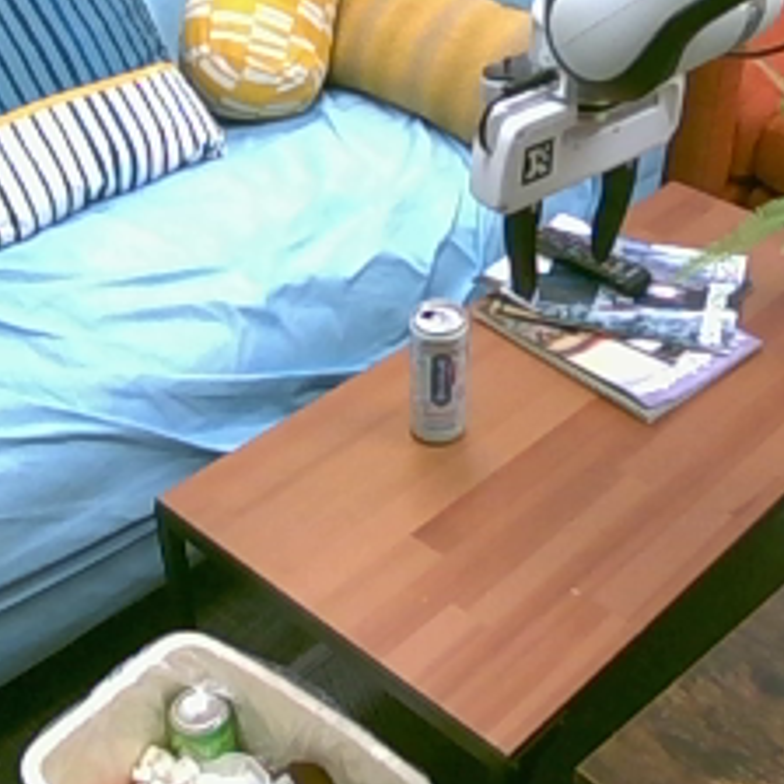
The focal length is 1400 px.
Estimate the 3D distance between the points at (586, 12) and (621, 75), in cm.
4.3
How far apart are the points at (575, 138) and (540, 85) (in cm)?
5.7
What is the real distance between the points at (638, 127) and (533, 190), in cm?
11.3
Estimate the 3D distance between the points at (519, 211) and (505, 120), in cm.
8.5
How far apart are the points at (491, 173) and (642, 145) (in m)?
0.155
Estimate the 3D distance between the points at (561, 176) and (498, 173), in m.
0.067
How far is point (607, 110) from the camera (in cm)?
101.5
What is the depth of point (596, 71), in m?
0.852
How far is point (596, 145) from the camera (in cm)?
104.8
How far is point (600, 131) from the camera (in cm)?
104.3
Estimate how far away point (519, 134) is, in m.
0.981
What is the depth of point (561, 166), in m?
1.030
